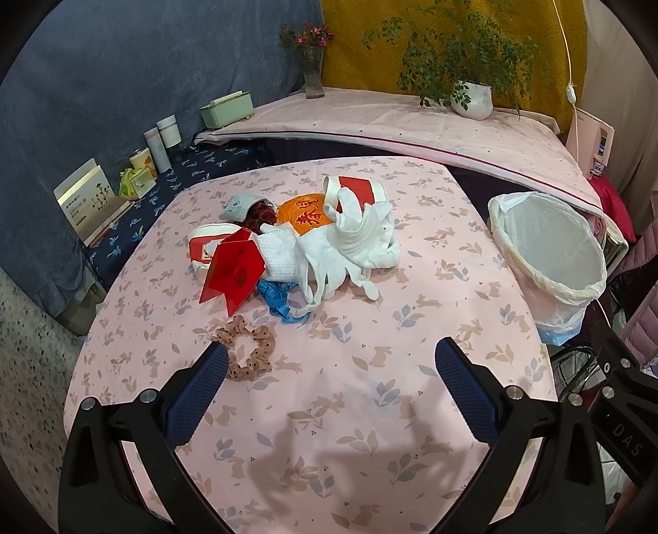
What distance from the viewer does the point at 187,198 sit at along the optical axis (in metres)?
0.545

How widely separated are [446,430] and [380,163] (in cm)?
50.2

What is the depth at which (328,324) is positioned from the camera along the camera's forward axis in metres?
0.263

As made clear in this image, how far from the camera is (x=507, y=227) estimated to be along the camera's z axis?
0.402 meters

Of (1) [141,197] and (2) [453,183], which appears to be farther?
(1) [141,197]

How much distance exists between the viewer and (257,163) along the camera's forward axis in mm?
836

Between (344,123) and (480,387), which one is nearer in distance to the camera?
(480,387)

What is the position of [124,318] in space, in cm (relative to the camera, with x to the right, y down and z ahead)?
(-32.7, 8.4, 29.8)

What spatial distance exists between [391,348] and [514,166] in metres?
0.489

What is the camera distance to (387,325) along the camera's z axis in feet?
0.833

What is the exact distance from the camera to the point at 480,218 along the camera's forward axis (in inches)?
14.02

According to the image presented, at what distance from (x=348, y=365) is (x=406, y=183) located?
35.1cm

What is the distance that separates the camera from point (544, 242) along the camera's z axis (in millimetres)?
390

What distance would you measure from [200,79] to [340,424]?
1204 millimetres

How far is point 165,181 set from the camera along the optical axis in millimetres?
713

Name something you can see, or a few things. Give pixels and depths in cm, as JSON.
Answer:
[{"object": "blue tape", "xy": [276, 298], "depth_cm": 27.4}, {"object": "brown scrunchie", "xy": [249, 347], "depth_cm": 25.4}, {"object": "white bag", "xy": [547, 251], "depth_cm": 39.0}, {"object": "vase", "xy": [313, 78], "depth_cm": 98.8}, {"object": "orange disc", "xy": [306, 212], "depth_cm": 34.9}, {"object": "potted plant", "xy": [473, 99], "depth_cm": 60.7}]

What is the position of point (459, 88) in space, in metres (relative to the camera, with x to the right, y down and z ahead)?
(0.434, -0.597, 0.608)

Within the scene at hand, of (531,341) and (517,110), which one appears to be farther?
(517,110)
